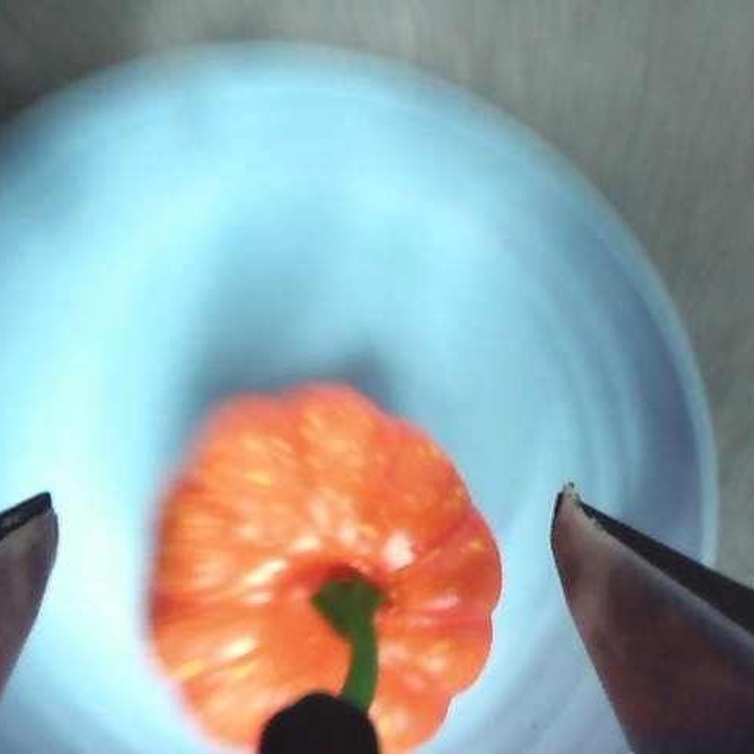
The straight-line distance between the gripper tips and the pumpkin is 0.8 cm.
